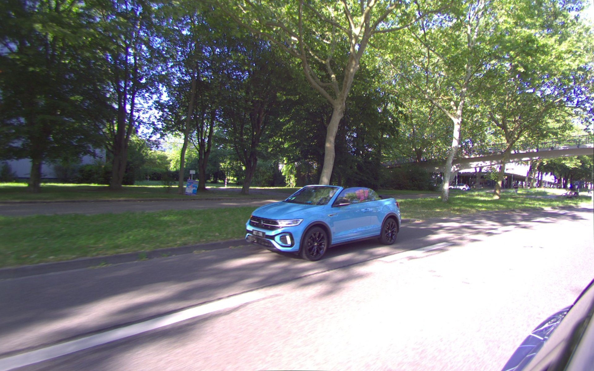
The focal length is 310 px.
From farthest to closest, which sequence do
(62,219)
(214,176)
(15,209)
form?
(214,176), (15,209), (62,219)

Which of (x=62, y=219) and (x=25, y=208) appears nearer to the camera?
(x=62, y=219)

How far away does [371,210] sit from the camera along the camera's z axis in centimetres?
718

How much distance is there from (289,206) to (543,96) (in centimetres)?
2640

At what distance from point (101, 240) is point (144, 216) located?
2572 mm

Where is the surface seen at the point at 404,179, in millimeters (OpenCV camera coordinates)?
(13909, -352, 38267)

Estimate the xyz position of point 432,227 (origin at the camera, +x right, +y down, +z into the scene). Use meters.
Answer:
(4.87, 1.54, 10.73)

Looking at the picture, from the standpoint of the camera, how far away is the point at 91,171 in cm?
2639

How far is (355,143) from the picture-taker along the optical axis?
27.7 m

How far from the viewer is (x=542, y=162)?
6762 centimetres

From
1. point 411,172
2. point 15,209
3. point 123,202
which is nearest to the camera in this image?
point 15,209

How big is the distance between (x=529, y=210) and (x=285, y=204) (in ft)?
61.7

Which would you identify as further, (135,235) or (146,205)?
(146,205)

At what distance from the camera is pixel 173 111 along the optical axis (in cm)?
1859

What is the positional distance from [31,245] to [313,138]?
22771 mm

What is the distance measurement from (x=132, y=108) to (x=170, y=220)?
18659mm

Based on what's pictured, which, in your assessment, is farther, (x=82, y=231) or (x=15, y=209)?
(x=15, y=209)

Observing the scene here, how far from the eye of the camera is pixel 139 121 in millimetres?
23347

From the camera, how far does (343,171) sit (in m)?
23.6

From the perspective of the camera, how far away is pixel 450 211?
1586 cm

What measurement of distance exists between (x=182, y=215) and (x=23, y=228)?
3774mm

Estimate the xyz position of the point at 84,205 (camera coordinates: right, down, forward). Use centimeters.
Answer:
(-779, 85, 1147)

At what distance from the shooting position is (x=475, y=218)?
13894 millimetres
